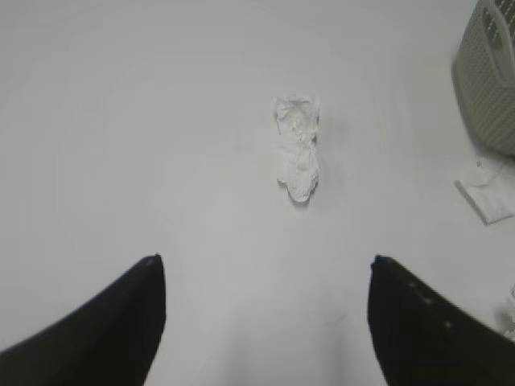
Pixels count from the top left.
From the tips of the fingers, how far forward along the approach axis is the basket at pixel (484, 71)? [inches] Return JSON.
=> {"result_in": 10.1}
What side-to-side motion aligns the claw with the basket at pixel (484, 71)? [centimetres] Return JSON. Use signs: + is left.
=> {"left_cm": -19.1}
